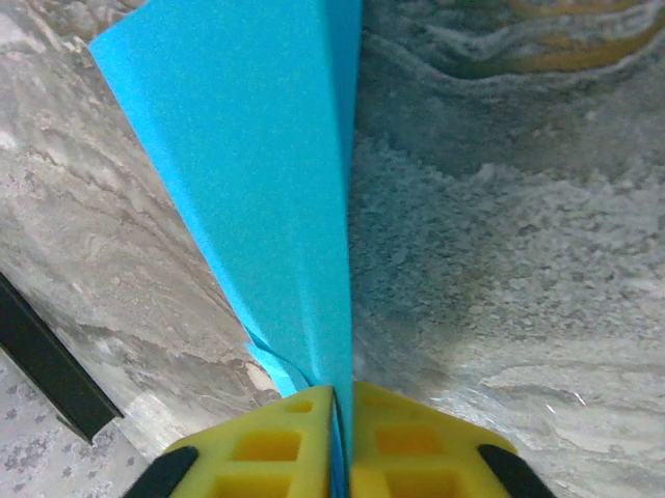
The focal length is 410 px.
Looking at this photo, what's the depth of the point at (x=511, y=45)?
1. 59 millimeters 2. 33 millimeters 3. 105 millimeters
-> 1.
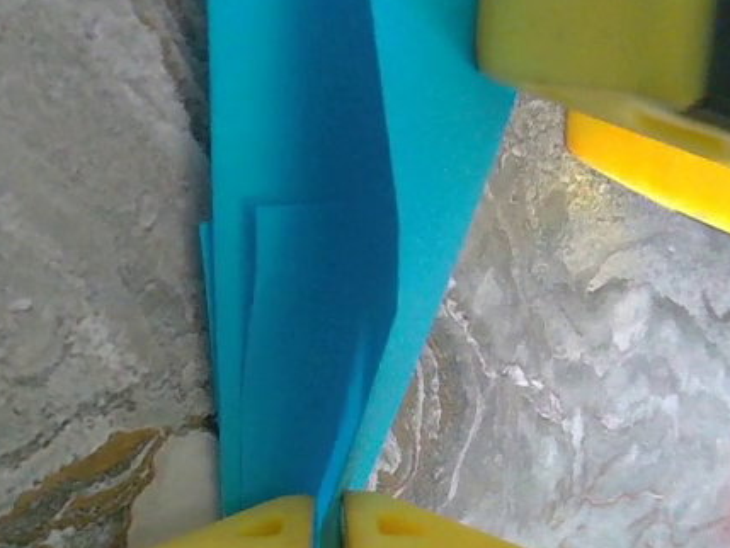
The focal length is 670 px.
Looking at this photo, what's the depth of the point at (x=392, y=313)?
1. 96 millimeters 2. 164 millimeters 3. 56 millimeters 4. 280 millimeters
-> 1.
